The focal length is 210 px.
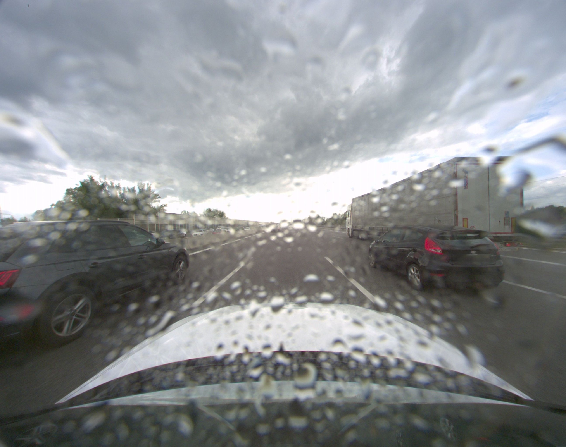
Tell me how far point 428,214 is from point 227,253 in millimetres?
10274

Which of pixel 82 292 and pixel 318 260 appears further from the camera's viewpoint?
pixel 318 260

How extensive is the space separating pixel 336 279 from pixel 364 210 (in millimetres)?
13691

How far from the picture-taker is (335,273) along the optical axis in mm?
6572

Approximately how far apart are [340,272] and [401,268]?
5.91 ft

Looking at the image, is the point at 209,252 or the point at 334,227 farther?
the point at 334,227

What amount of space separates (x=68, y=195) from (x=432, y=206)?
3545 inches

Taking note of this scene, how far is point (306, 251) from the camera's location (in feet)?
39.8

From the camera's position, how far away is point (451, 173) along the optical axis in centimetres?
843

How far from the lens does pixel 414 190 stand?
1098 centimetres

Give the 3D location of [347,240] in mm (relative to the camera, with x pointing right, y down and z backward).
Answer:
(5742, 1673, -19907)

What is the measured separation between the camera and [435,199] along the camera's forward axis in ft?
30.6

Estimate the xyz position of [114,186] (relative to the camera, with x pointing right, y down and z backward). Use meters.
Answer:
(-59.20, -12.22, -72.82)

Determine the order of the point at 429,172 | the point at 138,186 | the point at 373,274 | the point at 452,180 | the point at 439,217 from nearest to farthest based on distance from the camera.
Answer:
the point at 373,274 < the point at 452,180 < the point at 439,217 < the point at 429,172 < the point at 138,186

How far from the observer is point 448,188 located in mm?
8599

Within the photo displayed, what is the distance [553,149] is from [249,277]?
11016mm

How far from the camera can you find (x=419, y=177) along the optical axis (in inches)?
412

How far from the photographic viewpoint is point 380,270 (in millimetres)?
6994

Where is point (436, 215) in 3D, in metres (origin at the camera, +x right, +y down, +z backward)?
(6.52, -0.29, -9.23)

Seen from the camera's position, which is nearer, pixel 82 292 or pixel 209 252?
pixel 82 292

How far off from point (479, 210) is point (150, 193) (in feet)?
277

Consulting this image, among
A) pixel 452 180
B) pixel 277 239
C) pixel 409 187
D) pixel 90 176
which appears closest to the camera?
pixel 452 180

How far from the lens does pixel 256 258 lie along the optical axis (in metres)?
9.88
